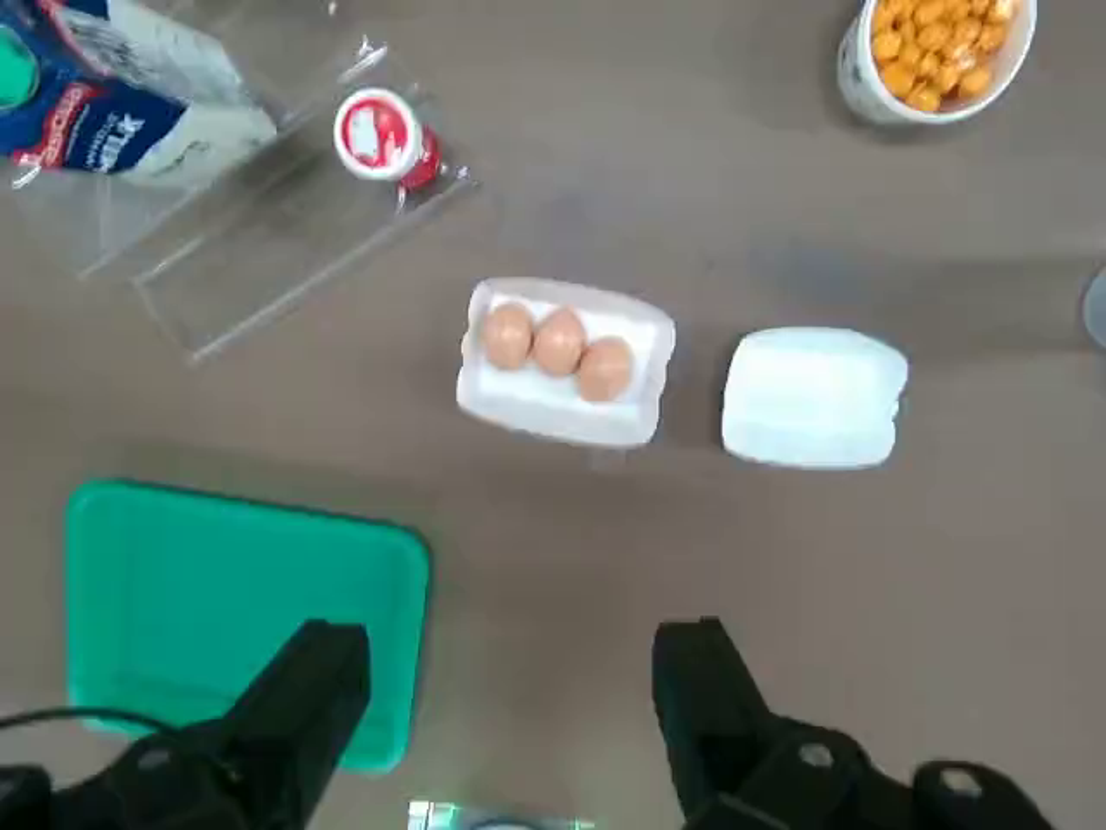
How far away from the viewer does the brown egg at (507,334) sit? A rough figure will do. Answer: About 55 centimetres.
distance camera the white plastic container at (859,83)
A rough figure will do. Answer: About 50 centimetres.
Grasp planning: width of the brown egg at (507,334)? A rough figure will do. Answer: About 4 centimetres.
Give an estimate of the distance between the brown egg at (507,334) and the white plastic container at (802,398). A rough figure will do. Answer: About 26 centimetres.
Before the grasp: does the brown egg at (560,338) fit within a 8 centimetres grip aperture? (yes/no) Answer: Yes.
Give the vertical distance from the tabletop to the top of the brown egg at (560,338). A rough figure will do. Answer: About 3 centimetres.
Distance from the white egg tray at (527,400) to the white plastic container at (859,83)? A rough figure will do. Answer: About 36 centimetres.
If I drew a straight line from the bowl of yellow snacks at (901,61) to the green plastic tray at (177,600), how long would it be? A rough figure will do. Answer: About 79 centimetres.
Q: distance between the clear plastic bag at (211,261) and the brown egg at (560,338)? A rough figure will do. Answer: About 31 centimetres.
